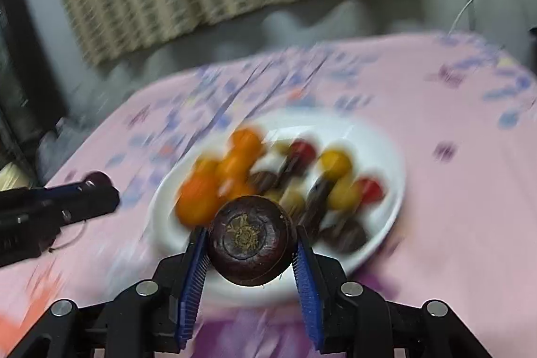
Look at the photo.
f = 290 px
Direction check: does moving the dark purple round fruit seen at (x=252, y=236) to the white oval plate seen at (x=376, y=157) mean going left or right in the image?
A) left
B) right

B)

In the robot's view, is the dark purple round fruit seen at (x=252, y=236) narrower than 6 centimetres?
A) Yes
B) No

A)

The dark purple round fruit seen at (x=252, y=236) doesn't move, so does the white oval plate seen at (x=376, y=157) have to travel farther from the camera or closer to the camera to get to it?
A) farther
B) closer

B)

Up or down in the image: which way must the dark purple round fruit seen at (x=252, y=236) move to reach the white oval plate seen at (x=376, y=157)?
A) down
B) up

B)

